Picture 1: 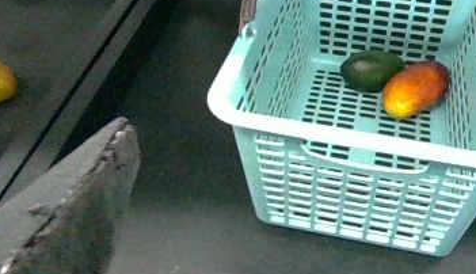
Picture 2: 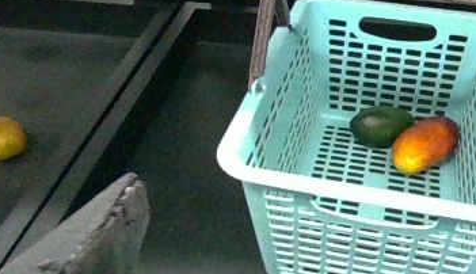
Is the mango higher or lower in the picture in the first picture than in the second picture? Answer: Higher
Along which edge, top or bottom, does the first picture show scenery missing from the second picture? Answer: Bottom
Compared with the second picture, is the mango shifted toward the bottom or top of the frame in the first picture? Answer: Top
